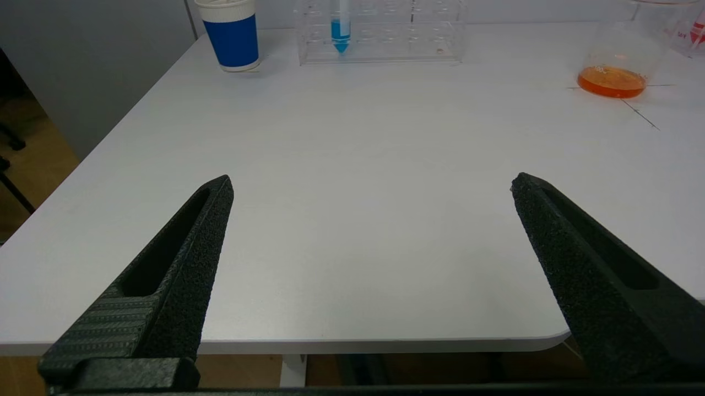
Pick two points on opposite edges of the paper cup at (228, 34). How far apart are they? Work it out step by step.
Physical size ≈ 6.3 cm
Opposite edges: (209, 36), (256, 32)
Size in the image = √((256 − 209)² + (36 − 32)²) = 47 px
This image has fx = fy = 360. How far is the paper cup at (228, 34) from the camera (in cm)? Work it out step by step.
Distance = focal length × physical size ÷ size in the image = 360 × 6.3 ÷ 47 = 48.3 cm
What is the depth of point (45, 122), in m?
1.972
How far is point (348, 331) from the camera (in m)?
0.218
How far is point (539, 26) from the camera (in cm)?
62.0
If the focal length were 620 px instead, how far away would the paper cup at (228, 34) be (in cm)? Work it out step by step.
Distance = focal length × physical size ÷ size in the image = 620 × 6.3 ÷ 47 = 83.1 cm
